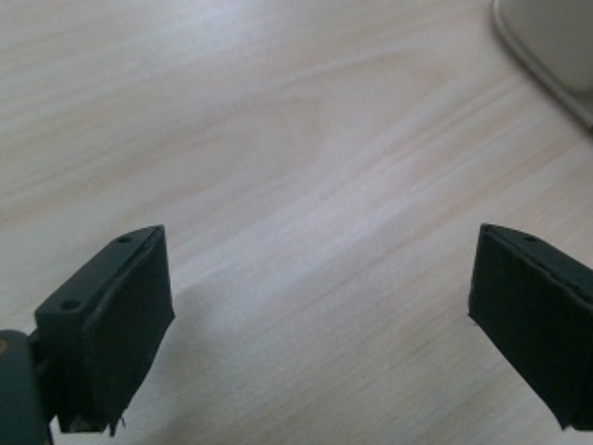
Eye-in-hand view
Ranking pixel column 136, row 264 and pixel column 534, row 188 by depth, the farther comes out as pixel column 534, row 188.
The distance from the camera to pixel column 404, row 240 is 132mm.
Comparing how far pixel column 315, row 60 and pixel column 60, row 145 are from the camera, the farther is pixel column 315, row 60.
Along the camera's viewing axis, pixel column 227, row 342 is 114mm out.
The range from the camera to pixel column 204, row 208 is 129mm.
